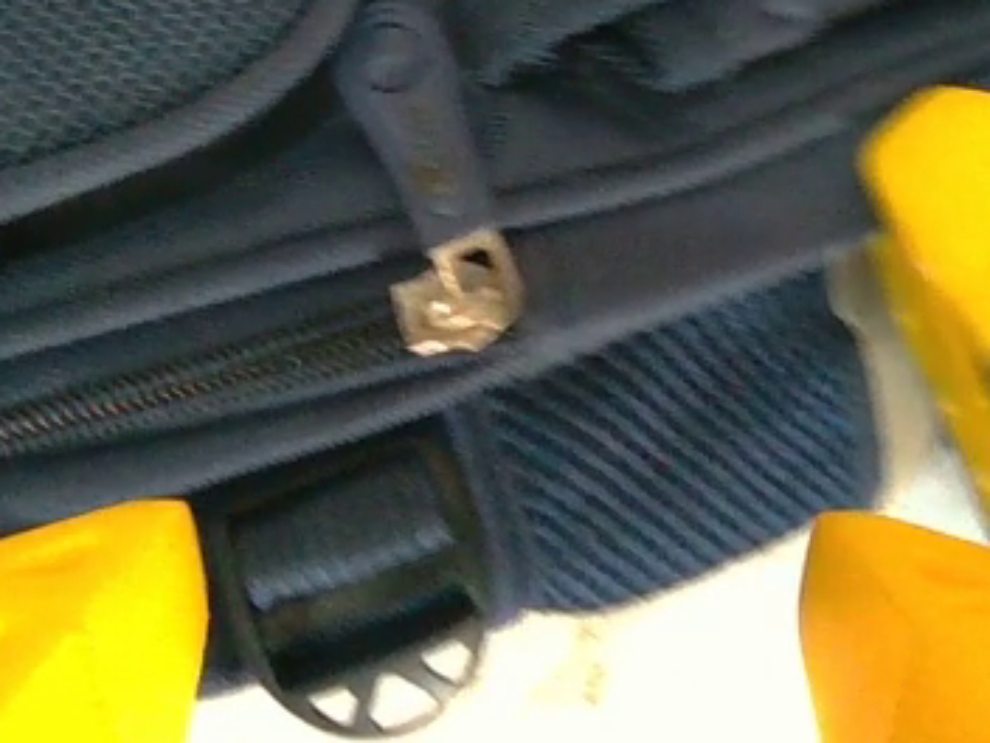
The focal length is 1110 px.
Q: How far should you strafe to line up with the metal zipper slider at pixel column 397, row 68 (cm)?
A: 1.3 centimeters to the left
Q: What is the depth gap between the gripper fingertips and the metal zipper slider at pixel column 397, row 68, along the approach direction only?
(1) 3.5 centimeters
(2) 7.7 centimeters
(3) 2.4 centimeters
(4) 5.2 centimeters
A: (4)
